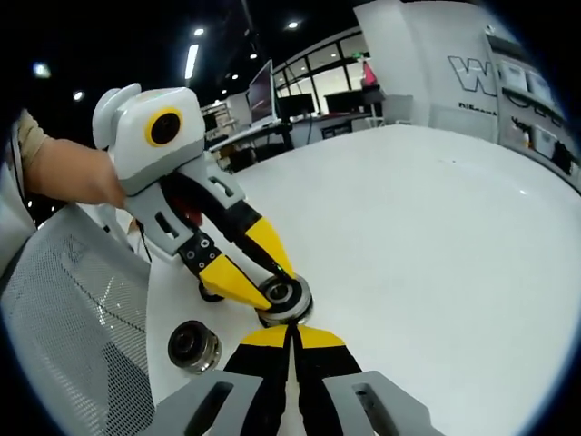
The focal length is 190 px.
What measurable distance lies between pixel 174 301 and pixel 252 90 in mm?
874

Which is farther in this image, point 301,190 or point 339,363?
point 301,190

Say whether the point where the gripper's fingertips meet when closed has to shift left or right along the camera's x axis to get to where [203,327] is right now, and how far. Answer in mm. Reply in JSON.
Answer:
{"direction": "left", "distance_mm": 70}

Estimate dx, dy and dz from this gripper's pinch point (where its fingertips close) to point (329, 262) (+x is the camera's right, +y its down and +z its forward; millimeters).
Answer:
(28, -33, 42)

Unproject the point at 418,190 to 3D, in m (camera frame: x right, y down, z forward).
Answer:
(0.179, -0.057, 0.227)

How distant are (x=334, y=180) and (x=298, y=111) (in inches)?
89.84

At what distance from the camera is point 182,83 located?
227.7 cm

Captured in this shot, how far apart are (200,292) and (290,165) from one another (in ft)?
1.212

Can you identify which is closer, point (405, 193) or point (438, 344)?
point (438, 344)

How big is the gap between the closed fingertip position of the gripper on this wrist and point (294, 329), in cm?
2.7

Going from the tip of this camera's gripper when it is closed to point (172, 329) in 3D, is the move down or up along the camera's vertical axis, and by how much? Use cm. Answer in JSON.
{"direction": "down", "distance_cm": 3.3}

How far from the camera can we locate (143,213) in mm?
105

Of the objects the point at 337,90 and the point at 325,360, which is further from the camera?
the point at 337,90

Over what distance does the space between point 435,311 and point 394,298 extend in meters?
0.034

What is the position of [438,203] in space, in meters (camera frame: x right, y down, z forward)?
(0.186, -0.034, 0.191)

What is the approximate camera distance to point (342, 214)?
0.733 ft

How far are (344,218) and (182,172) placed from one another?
0.174m

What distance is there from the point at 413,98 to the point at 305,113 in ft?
4.503

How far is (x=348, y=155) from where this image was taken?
0.423 metres

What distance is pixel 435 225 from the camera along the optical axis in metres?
0.164

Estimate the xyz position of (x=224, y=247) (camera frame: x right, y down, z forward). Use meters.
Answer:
(-0.085, 0.022, 0.230)

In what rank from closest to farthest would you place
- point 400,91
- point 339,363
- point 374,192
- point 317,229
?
1. point 339,363
2. point 317,229
3. point 374,192
4. point 400,91

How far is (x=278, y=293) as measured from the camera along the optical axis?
0.422 ft

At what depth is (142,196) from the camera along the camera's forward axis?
0.351ft

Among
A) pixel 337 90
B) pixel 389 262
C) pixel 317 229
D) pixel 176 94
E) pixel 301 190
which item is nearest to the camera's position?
pixel 176 94

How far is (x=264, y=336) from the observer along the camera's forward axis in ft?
0.272

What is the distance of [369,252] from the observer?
16.4 cm
